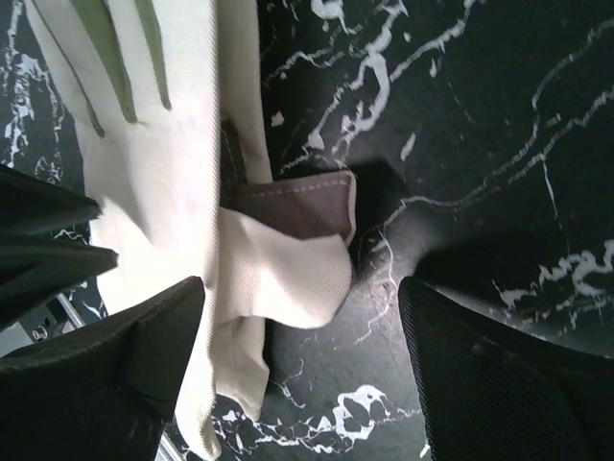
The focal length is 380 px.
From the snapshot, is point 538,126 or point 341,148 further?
point 341,148

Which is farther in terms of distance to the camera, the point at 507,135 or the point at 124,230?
the point at 124,230

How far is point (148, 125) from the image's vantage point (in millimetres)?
173

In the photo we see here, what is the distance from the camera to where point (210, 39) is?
12.8cm

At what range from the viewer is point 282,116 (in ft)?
0.539

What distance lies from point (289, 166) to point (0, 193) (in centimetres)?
14.3

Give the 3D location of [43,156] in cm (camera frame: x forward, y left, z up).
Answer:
(27.2, 19.3, 5.7)

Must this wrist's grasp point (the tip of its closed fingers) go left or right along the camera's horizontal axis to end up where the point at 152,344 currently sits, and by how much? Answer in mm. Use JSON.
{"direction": "left", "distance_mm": 38}

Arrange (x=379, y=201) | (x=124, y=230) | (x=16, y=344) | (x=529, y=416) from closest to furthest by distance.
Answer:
1. (x=529, y=416)
2. (x=379, y=201)
3. (x=124, y=230)
4. (x=16, y=344)

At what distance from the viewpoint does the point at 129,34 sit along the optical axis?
6.17 inches

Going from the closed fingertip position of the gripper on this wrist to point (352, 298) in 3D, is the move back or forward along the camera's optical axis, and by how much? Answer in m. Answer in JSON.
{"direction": "forward", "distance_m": 0.024}

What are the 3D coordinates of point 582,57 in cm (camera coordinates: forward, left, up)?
(10.9, -8.1, 5.2)

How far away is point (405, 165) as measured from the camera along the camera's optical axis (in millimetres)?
144

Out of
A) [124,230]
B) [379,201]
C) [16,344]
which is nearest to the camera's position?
[379,201]

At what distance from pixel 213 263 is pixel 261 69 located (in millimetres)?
86

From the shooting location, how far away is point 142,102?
169mm

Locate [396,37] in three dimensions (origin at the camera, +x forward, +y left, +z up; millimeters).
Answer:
(133, -32, 70)

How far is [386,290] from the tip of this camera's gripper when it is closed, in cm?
3.9

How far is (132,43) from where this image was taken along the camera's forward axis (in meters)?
0.158

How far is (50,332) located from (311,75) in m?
0.329

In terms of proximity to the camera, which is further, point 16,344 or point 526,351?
point 16,344

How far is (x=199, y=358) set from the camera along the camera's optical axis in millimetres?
169

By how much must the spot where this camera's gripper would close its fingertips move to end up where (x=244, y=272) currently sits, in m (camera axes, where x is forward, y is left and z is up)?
(0.010, 0.024, 0.004)

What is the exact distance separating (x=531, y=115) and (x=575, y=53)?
19 mm

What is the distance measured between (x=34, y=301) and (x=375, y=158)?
17.7cm

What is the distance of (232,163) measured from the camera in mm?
171

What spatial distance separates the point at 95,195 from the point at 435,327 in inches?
8.10
